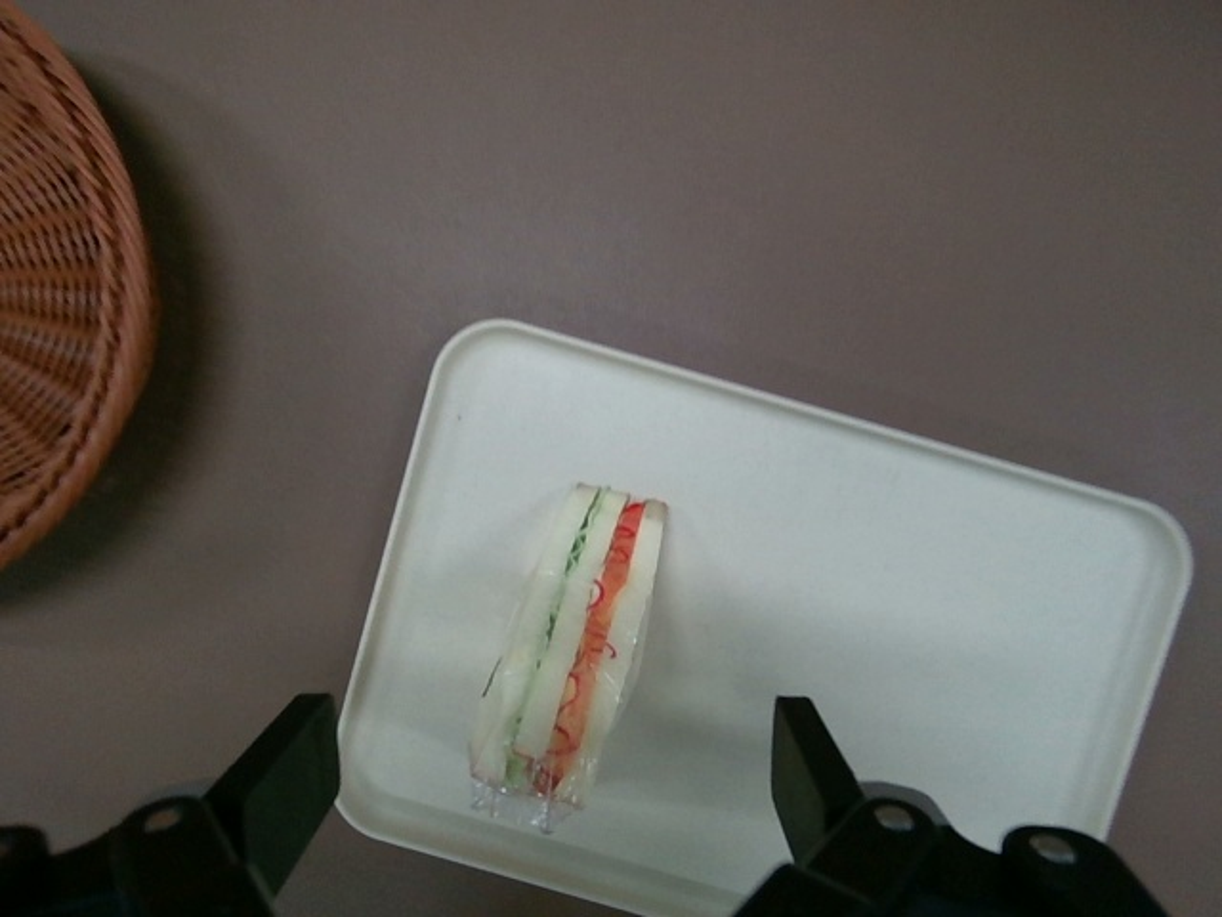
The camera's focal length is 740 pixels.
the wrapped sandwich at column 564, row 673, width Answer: ~0.056 m.
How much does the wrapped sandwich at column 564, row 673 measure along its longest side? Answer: ~0.150 m.
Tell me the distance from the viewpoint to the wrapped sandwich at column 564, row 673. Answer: ~0.296 m.
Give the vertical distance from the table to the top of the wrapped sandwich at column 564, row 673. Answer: ~0.102 m.
